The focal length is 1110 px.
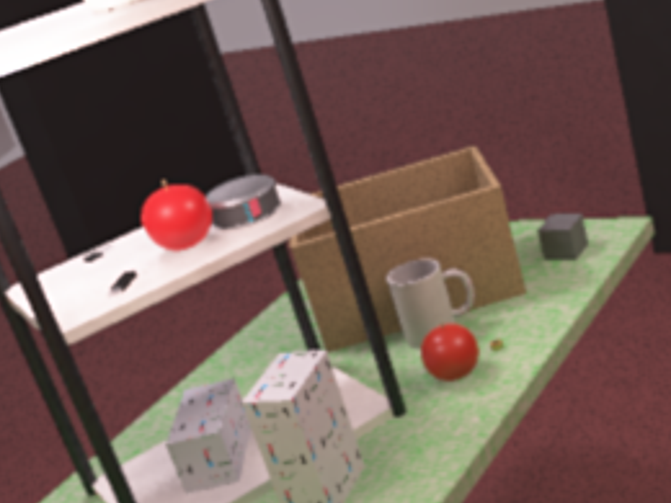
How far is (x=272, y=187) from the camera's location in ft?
4.265

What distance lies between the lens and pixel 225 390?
1.387m

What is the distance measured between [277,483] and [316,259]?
401 millimetres

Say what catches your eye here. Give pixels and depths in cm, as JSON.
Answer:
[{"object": "can", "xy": [243, 202], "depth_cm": 127.7}, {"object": "cube", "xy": [563, 236], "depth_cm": 162.2}, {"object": "box", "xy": [305, 434], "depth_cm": 118.4}]

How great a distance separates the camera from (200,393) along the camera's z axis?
140.2 cm

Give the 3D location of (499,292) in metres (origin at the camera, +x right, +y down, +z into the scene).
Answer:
(0.234, 0.059, 1.578)

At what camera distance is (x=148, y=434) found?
5.027 ft

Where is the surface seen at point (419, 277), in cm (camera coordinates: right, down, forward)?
(11.8, 3.6, 155.2)

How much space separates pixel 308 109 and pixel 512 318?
1.554ft

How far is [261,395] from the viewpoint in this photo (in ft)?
3.905

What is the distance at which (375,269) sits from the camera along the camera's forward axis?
61.19 inches

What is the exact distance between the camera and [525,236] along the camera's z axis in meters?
1.769

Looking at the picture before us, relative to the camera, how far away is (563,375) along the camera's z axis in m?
2.633
